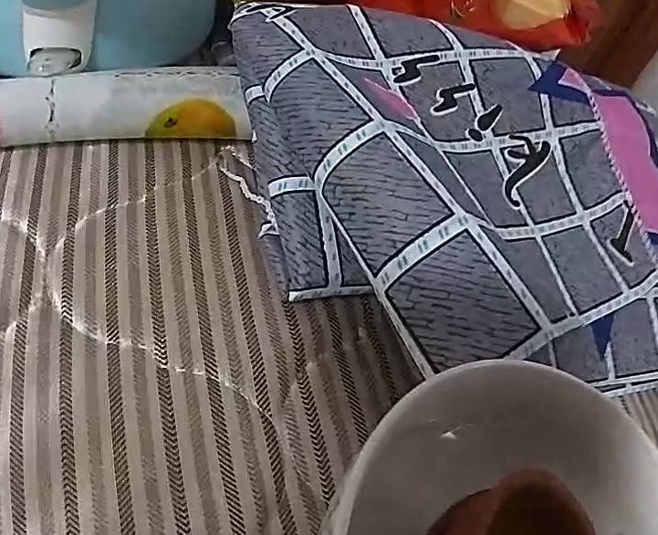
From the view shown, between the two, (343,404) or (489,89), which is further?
(489,89)

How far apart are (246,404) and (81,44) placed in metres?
0.18

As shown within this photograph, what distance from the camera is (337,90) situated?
0.630 ft

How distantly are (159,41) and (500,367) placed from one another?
221 mm

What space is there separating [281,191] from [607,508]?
0.15m

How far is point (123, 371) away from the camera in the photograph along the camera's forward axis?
0.557ft

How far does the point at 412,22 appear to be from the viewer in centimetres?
24.0

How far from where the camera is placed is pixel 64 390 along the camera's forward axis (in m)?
0.16

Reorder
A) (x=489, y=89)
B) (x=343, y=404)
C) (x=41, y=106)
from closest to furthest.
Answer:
(x=343, y=404) → (x=41, y=106) → (x=489, y=89)

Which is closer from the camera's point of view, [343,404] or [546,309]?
[546,309]

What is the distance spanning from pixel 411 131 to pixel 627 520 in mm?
150

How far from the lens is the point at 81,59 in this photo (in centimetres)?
23.1

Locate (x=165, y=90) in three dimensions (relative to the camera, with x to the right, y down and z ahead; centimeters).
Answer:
(-6.7, -7.9, 22.8)

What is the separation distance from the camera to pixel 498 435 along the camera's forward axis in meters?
0.15

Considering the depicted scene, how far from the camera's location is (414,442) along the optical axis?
0.430 feet

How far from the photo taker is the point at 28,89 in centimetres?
20.6

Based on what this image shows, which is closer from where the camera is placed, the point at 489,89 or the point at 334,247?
the point at 334,247

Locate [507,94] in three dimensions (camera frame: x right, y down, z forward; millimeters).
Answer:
(83, -84, 246)

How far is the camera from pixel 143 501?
14.4cm

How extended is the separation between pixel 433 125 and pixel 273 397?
12.9 cm

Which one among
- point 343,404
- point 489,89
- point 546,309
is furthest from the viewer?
point 489,89

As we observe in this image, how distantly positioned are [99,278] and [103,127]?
0.243 feet

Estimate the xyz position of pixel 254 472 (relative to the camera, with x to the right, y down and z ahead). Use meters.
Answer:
(-0.023, 0.062, 0.161)
